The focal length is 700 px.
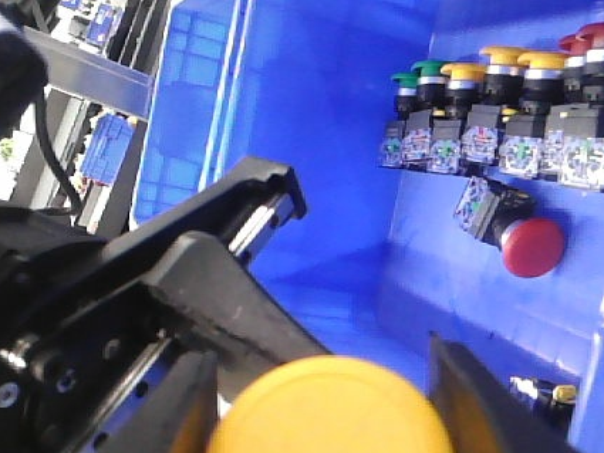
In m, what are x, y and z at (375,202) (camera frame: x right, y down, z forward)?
(0.063, -0.021, 0.596)

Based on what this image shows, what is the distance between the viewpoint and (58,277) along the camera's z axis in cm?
16.4

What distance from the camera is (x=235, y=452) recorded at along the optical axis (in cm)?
9.6

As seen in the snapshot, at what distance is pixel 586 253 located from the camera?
390 millimetres

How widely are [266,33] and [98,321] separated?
1.354 feet

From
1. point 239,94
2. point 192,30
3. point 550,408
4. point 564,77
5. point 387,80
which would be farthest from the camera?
point 192,30

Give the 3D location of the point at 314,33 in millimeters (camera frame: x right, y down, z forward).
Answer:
(10, -153, 552)

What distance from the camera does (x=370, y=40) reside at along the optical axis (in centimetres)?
57.0

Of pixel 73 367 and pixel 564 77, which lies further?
pixel 564 77

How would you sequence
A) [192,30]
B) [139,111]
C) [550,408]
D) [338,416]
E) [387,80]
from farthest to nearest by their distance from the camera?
[139,111] > [192,30] > [387,80] > [550,408] > [338,416]

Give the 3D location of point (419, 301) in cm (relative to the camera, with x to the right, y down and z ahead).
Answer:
(9.1, 5.8, 54.1)

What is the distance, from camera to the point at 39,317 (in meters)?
0.158

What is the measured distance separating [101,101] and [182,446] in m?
0.989

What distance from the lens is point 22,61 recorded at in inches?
6.30

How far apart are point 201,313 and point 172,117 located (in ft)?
2.644

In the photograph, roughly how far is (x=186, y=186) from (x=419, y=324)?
495 mm

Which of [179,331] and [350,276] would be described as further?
[350,276]

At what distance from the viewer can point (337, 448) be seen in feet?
0.315

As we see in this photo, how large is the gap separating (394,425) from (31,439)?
0.326 ft

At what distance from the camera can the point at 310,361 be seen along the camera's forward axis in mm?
106

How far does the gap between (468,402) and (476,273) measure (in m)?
0.400

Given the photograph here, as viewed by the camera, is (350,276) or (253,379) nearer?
(253,379)

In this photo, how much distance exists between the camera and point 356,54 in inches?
22.34
